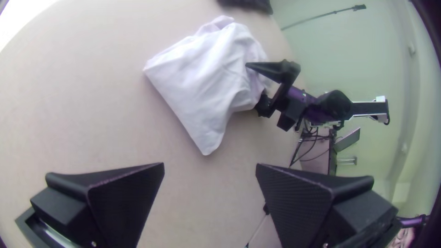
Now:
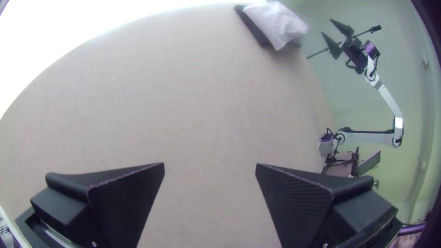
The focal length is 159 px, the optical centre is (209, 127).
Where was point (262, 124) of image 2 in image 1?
hidden
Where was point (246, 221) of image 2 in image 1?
[204, 211]
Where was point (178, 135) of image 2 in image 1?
[105, 113]
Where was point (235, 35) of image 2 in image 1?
out of view
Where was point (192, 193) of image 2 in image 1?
hidden
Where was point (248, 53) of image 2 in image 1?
[203, 13]
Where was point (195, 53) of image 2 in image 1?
[133, 15]
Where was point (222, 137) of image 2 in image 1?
[160, 111]
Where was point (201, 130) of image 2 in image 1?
[133, 105]
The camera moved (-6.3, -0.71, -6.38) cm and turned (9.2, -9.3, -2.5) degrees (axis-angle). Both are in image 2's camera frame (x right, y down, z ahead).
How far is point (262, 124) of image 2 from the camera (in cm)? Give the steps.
Same point in image 1: hidden, so can't triangulate
Depth: about 38.6 cm
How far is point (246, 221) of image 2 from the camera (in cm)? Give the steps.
Same point in image 1: (204, 211)
Lens distortion: too large to triangulate
Depth: about 32.0 cm
